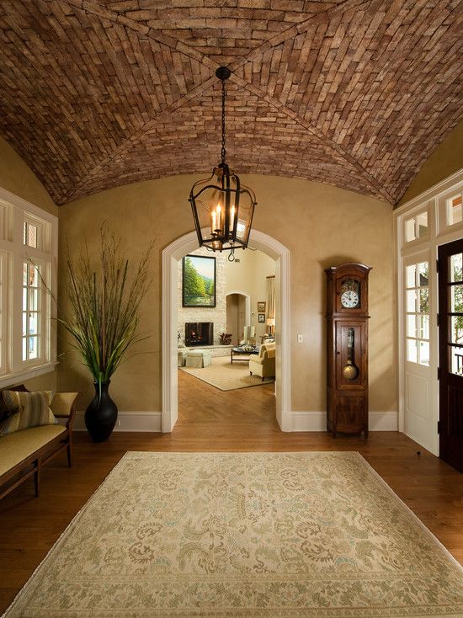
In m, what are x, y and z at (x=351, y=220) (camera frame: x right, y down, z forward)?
(1.68, -1.24, 4.22)

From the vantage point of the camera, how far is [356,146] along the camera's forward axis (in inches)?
131

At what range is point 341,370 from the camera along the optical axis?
389 cm

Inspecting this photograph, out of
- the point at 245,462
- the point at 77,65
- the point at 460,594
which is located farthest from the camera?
the point at 245,462

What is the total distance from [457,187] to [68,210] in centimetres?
478

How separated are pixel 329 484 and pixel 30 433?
2.85 metres

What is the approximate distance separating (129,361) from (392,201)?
4.26 meters

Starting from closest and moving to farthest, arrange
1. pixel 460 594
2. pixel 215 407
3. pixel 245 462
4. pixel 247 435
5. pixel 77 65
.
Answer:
pixel 460 594 < pixel 77 65 < pixel 245 462 < pixel 247 435 < pixel 215 407

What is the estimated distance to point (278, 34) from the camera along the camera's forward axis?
2.18 m

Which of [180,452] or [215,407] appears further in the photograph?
[215,407]

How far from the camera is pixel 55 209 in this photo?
417 cm

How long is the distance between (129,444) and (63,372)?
1410 mm

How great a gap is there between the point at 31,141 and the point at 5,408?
2.78 metres

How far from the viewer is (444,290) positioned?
3381mm

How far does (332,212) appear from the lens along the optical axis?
422 centimetres

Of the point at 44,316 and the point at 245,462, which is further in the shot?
the point at 44,316

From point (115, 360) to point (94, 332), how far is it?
1.46ft

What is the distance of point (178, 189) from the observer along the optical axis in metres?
4.18

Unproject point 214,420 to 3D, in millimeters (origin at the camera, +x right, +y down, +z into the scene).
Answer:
(-258, 1668, 4512)

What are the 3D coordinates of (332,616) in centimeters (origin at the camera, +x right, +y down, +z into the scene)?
(54, 164, 161)

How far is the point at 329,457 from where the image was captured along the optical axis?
132 inches

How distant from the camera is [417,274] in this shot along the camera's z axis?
390 centimetres

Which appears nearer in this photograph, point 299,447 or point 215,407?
point 299,447
